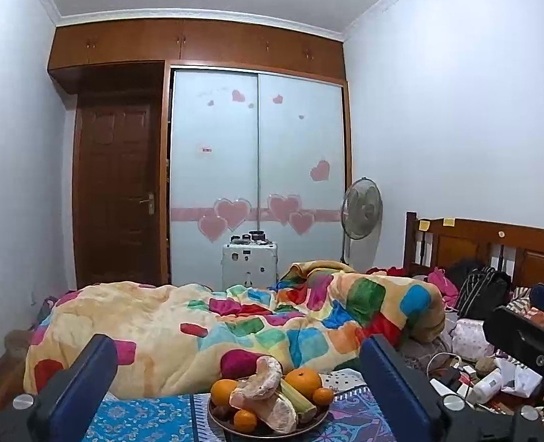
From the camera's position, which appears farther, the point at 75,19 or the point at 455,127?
the point at 75,19

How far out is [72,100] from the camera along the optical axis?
2.372 m

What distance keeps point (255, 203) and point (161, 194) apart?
71.1 cm

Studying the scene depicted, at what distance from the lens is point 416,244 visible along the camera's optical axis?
5.919 feet

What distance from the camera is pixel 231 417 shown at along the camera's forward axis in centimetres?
40.0

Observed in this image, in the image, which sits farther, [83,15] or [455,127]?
[83,15]

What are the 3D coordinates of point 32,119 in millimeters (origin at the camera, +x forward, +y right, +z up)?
(1668, -1703, 806)

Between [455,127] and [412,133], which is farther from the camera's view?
[412,133]

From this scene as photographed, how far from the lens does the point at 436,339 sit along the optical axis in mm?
883

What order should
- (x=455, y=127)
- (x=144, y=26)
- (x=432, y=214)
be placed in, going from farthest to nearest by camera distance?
(x=144, y=26) > (x=432, y=214) > (x=455, y=127)

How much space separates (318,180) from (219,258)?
1.016 metres

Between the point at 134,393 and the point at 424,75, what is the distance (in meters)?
2.136

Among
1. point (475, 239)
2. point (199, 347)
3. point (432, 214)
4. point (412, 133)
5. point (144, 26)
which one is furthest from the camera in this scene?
point (144, 26)

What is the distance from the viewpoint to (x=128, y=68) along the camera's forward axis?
6.813 feet

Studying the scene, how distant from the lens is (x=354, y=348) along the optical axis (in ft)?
2.540

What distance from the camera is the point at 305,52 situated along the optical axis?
241.7 centimetres

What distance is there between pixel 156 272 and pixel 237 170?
1.217m

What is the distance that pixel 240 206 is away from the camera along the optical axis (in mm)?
2341

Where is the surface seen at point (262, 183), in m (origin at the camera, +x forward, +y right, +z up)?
(2.378, -0.071, 0.293)

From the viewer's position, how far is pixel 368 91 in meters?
2.250

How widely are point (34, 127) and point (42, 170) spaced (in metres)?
0.384

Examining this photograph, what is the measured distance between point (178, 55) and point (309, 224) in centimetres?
171.8

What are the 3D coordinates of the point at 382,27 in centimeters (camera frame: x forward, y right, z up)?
(194.7, 88.8, 150.6)
